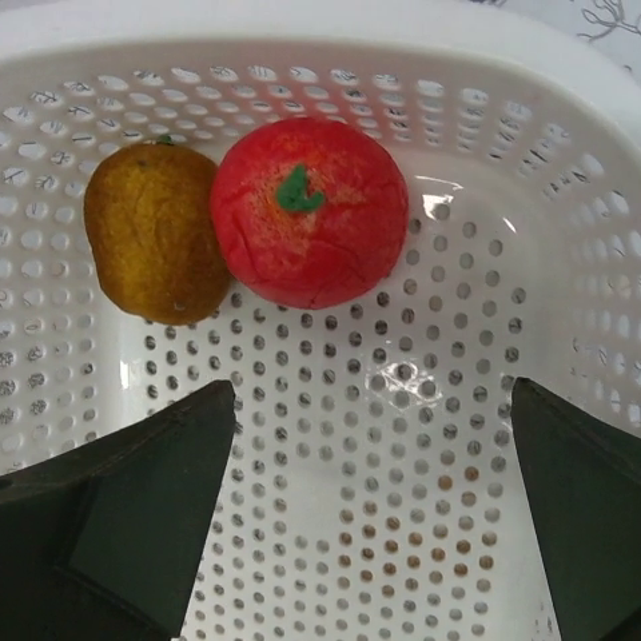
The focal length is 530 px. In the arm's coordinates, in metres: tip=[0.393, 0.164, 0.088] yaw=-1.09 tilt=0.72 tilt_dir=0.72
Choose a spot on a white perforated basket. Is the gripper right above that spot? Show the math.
White perforated basket: at (561, 263)
Spot straight below the gripper: (407, 343)
Offset right in the picture ~ 0.058 m
Offset up in the picture ~ 0.034 m
Picture right, in the arm's axes = (cos(yaw), sin(yaw)) = (cos(-1.09), sin(-1.09)) = (0.462, -0.887)
Picture up, in the arm's axes = (-sin(yaw), cos(yaw)) = (0.887, 0.462)
Move = offset right * picture right + offset up * picture up = 0.058 * (0.462, -0.887) + 0.034 * (0.887, 0.462) = (0.057, -0.036) m
Target = tip + move = (0.393, 0.164) + (0.057, -0.036) = (0.450, 0.128) m
Distance to move = sqrt(0.057**2 + (-0.036)**2) = 0.067 m
Lined up (within 0.02 m)? 0.067 >= 0.02, so no
